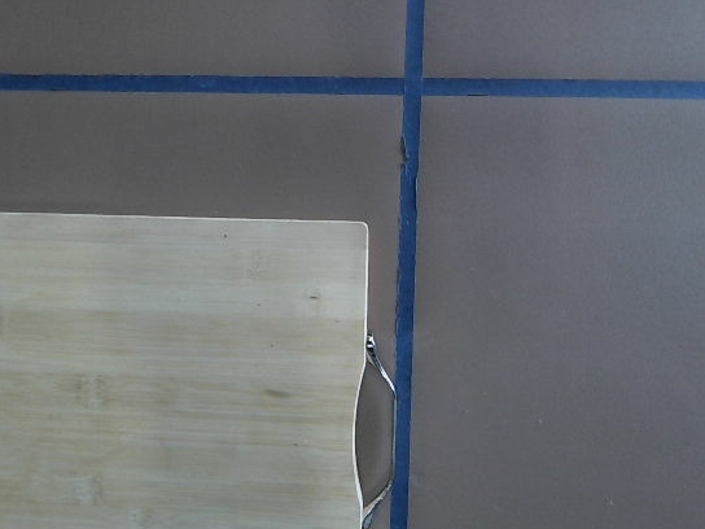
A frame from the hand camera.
Question: How far back from the lens is the point at (196, 274)? Report lengths in inches.
Answer: about 13.5 inches

Question: Compute the depth of the point at (245, 462) in camera coordinates. Report lengths in inches.
Answer: about 13.6 inches

Question: What distance separates the point at (417, 398) from the camera? Report lengths in inches.
Answer: about 13.9 inches

Question: Compute the norm of the vector from the point at (305, 94) to the point at (468, 226). Report lengths in inches.
Answer: about 4.8 inches

Question: Kindly provide the distance between the point at (294, 362) and the point at (417, 398). Report lengths in inches.
Answer: about 3.0 inches

Question: how far away is the point at (547, 457) from the camera in this shot
Report lengths in inches.
Answer: about 13.9 inches

